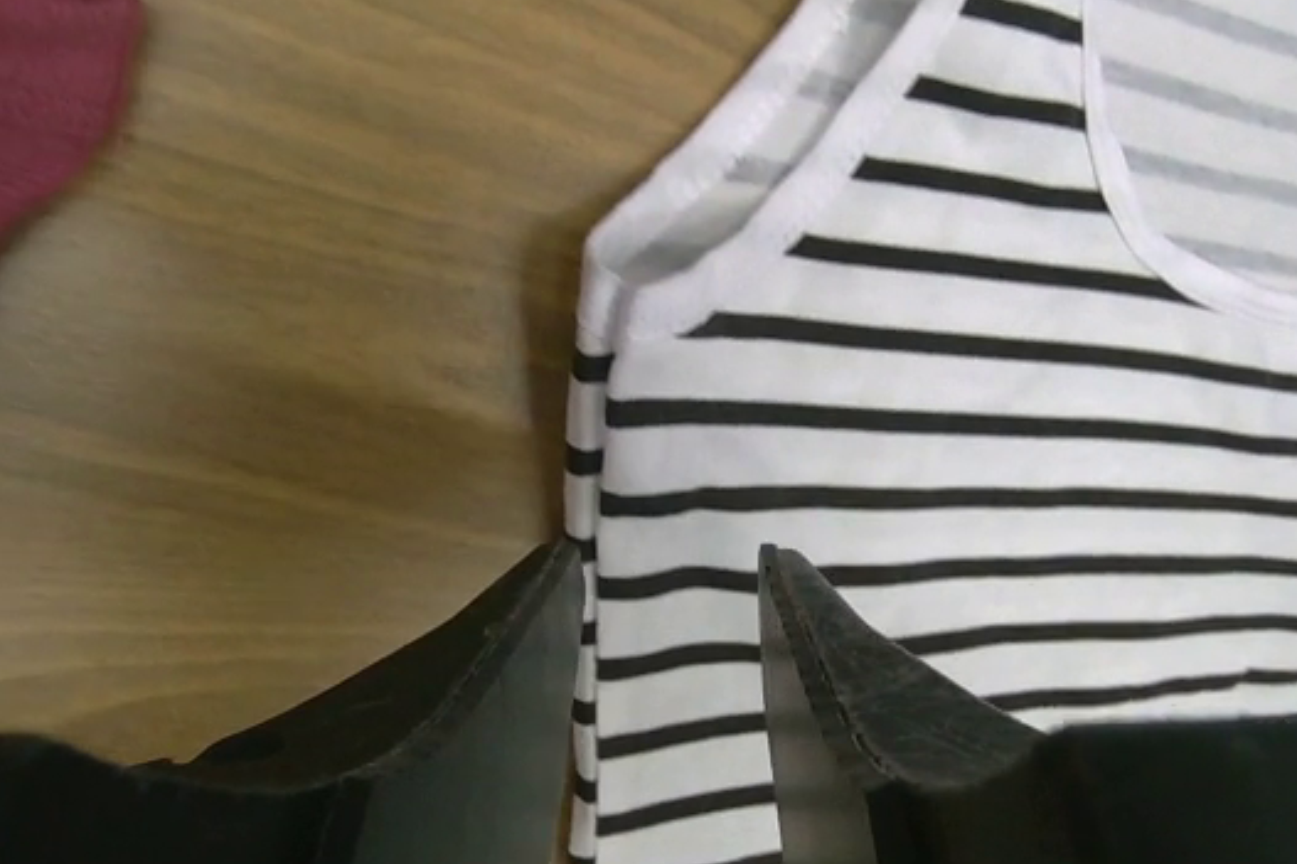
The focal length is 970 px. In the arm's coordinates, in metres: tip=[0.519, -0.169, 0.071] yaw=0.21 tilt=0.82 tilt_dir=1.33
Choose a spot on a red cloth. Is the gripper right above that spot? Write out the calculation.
Red cloth: at (23, 35)
Going straight down, the gripper lands at: (573, 506)
Offset right in the image ≈ -0.080 m
Offset up in the image ≈ 0.075 m
Image right, in the arm's axes = (cos(yaw), sin(yaw)) = (cos(0.21), sin(0.21)) = (0.978, 0.208)
Image up, in the arm's axes = (-sin(yaw), cos(yaw)) = (-0.208, 0.978)
Move = offset right × image right + offset up × image up = -0.080 × (0.978, 0.208) + 0.075 × (-0.208, 0.978) = (-0.094, 0.057) m
Target = tip + move = (0.519, -0.169) + (-0.094, 0.057) = (0.425, -0.112) m
Distance to move = √((-0.094)² + 0.057²) = 0.110 m
Lined up (within 0.02 m)? 0.110 ≥ 0.02, so no
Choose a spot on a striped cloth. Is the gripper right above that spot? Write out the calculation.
Striped cloth: at (1052, 301)
Going straight down, the gripper lands at: (573, 506)
Offset right in the image ≈ 0.117 m
Offset up in the image ≈ 0.040 m
Image right, in the arm's axes = (cos(yaw), sin(yaw)) = (cos(0.21), sin(0.21)) = (0.978, 0.208)
Image up, in the arm's axes = (-sin(yaw), cos(yaw)) = (-0.208, 0.978)
Move = offset right × image right + offset up × image up = 0.117 × (0.978, 0.208) + 0.040 × (-0.208, 0.978) = (0.106, 0.063) m
Target = tip + move = (0.519, -0.169) + (0.106, 0.063) = (0.625, -0.106) m
Distance to move = √(0.106² + 0.063²) = 0.123 m
Lined up (within 0.02 m)? 0.123 ≥ 0.02, so no
